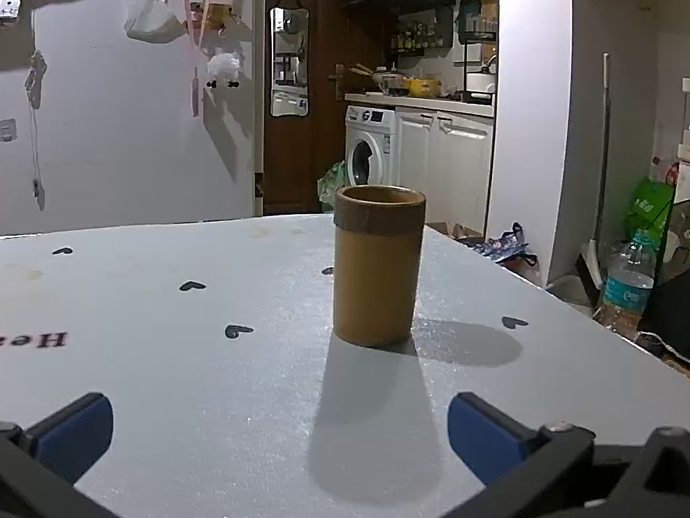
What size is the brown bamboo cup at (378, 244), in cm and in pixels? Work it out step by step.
Physical span ≈ 13.4 cm
Endpoints: (373, 346), (381, 186)
Apparent span = sqrt((381 - 373)^2 + (346 - 186)^2) = 160 px
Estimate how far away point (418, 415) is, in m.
0.325
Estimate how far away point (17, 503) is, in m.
0.065
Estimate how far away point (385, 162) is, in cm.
289.5
